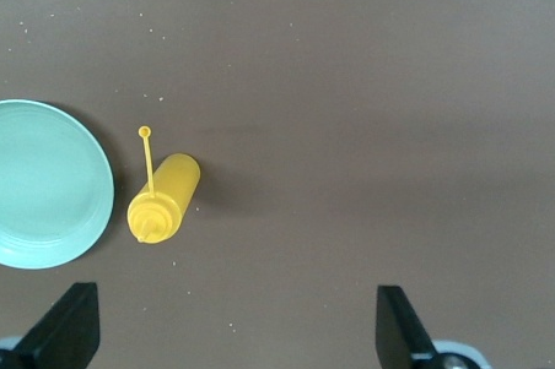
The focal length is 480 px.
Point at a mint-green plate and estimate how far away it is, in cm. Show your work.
Pixel: (22, 175)
Opposite edges: (24, 101), (24, 267)
Apparent span = 267 − 101 = 166 px
Physical span ≈ 19.6 cm
Distance from the camera = focal length × physical span / apparent span = 480 × 19.6 / 166 = 56.7 cm
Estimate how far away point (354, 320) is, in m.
0.597
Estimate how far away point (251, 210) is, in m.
0.566
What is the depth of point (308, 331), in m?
0.598
